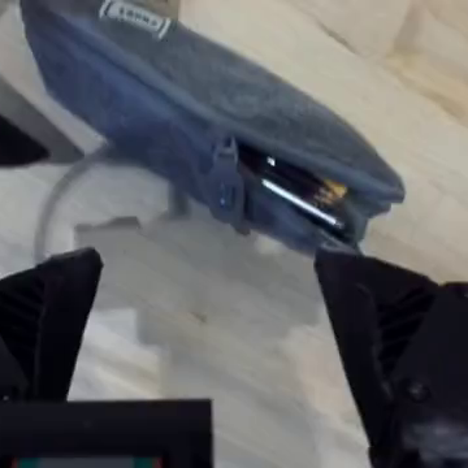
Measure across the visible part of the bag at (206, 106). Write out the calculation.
Real size ~ 8.2 cm
Edges: (166, 177), (237, 55)
Size in pixels = sqrt((237 - 166)**2 + (177 - 55)**2) = 141 px
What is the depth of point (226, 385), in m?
0.345
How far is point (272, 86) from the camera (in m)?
0.261
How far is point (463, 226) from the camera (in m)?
0.344
